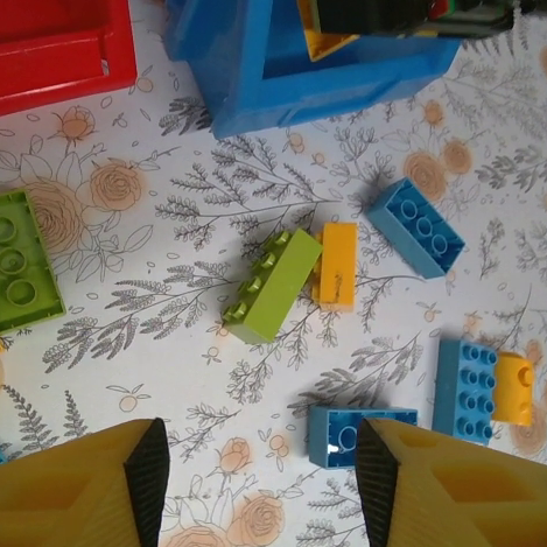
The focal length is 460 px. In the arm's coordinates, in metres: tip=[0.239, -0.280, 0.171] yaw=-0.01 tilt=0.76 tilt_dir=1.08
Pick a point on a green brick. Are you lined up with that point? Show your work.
Green brick: pixel (281, 272)
Spot straight below the gripper: (139, 398)
Error right in the picture ~ 0.067 m
Error up in the picture ~ 0.064 m
Picture right, in the arm's axes = (cos(yaw), sin(yaw)) = (cos(-0.01), sin(-0.01)) = (1.000, -0.010)
Picture up, in the arm's axes = (-sin(yaw), cos(yaw)) = (0.010, 1.000)
Move = error right * picture right + error up * picture up = 0.067 * (1.000, -0.010) + 0.064 * (0.010, 1.000) = (0.068, 0.063) m
Goal = tip + move = (0.239, -0.280) + (0.068, 0.063) = (0.307, -0.217) m
Distance to move = sqrt(0.068**2 + 0.063**2) = 0.093 m
Lined up (within 0.02 m)? 0.093 >= 0.02, so no
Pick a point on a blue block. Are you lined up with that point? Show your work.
Blue block: pixel (404, 215)
Spot straight below the gripper: (139, 398)
Error right in the picture ~ 0.159 m
Error up in the picture ~ 0.109 m
Picture right, in the arm's axes = (cos(yaw), sin(yaw)) = (cos(-0.01), sin(-0.01)) = (1.000, -0.010)
Picture up, in the arm's axes = (-sin(yaw), cos(yaw)) = (0.010, 1.000)
Move = error right * picture right + error up * picture up = 0.159 * (1.000, -0.010) + 0.109 * (0.010, 1.000) = (0.160, 0.107) m
Goal = tip + move = (0.239, -0.280) + (0.160, 0.107) = (0.399, -0.173) m
Distance to move = sqrt(0.160**2 + 0.107**2) = 0.192 m
Lined up (within 0.02 m)? 0.192 >= 0.02, so no
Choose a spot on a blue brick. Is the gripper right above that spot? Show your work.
Blue brick: pixel (465, 383)
Spot straight below the gripper: (139, 398)
Error right in the picture ~ 0.204 m
Error up in the picture ~ 0.002 m
Picture right, in the arm's axes = (cos(yaw), sin(yaw)) = (cos(-0.01), sin(-0.01)) = (1.000, -0.010)
Picture up, in the arm's axes = (-sin(yaw), cos(yaw)) = (0.010, 1.000)
Move = error right * picture right + error up * picture up = 0.204 * (1.000, -0.010) + 0.002 * (0.010, 1.000) = (0.204, 0.000) m
Goal = tip + move = (0.239, -0.280) + (0.204, 0.000) = (0.443, -0.280) m
Distance to move = sqrt(0.204**2 + 0.000**2) = 0.204 m
Lined up (within 0.02 m)? 0.204 >= 0.02, so no
